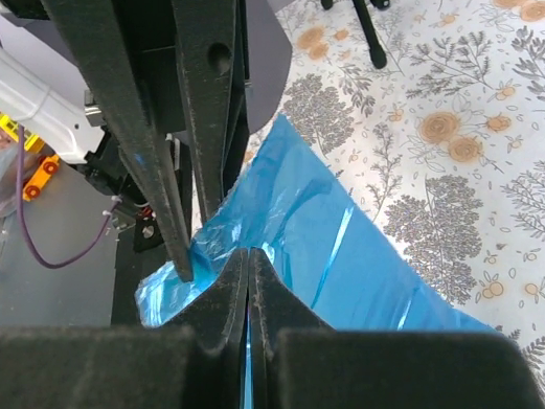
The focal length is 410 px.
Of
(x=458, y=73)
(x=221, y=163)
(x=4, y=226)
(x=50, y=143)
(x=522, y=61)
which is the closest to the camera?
(x=221, y=163)

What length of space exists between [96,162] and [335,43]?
0.369 metres

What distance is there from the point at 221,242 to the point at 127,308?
18.36 inches

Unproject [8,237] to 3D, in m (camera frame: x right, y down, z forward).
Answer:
(-0.578, 0.073, 0.867)

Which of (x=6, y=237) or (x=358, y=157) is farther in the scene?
(x=6, y=237)

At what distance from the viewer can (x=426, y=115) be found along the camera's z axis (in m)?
0.454

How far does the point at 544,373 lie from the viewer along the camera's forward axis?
0.988ft

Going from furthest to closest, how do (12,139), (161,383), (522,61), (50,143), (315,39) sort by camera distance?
(12,139)
(315,39)
(50,143)
(522,61)
(161,383)

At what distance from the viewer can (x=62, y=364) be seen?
0.031 metres

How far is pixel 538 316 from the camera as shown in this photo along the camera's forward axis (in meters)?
0.319

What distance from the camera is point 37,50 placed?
29.16 inches

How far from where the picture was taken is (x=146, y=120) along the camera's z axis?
0.139 m

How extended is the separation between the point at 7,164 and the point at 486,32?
0.856 metres

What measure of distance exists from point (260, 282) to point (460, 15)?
509 mm

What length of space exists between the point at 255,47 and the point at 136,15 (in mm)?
433

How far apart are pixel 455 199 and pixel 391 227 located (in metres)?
0.064

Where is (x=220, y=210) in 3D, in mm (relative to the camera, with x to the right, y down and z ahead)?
(-20, 2, 154)

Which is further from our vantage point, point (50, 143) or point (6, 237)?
point (6, 237)

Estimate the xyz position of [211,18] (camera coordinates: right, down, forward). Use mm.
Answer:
(-19, -58, 127)

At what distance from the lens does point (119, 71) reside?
12.8 centimetres

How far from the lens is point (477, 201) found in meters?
0.383

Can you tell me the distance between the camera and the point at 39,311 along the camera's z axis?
67.6 centimetres

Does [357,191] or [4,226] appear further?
[4,226]
